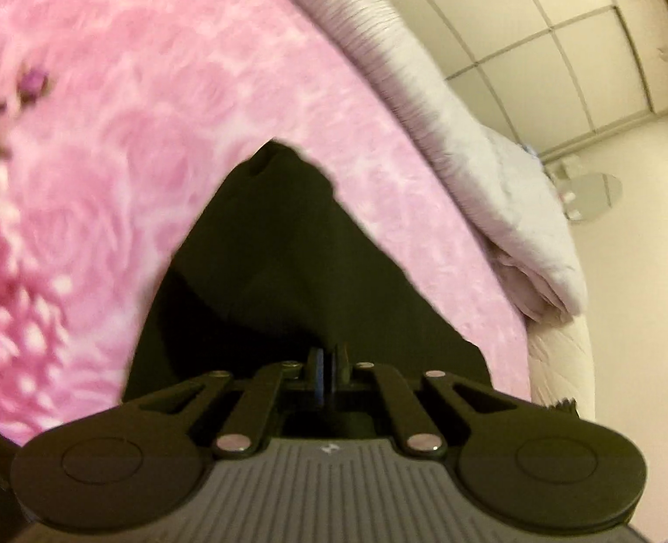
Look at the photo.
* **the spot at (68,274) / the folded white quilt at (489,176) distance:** 0.99 metres
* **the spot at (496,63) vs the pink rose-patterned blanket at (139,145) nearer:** the pink rose-patterned blanket at (139,145)
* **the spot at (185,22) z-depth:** 0.31 metres
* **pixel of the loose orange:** no loose orange visible
